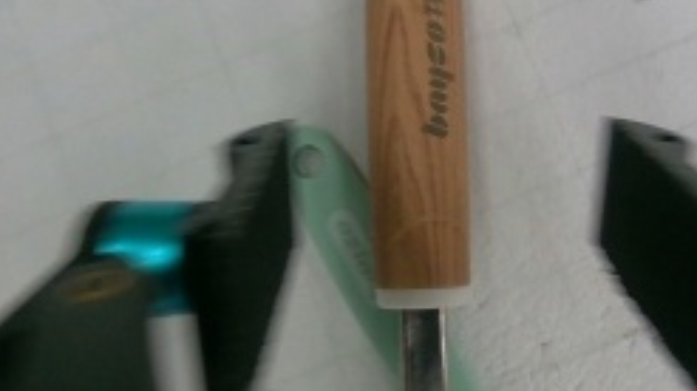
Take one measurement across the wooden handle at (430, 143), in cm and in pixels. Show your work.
Real size ≈ 2.0 cm
Edges: (369, 145), (465, 143)
Size in the image = sqrt((465 - 369)^2 + (145 - 143)^2) = 96 px
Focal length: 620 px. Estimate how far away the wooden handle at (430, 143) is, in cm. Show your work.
Distance from the camera = focal length * real size / size in the image = 620 * 2.0 / 96 = 12.9 cm
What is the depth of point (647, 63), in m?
0.145
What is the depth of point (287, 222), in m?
0.096
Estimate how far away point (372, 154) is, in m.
0.131
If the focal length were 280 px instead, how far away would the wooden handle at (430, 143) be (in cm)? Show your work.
Distance from the camera = focal length * real size / size in the image = 280 * 2.0 / 96 = 5.8 cm
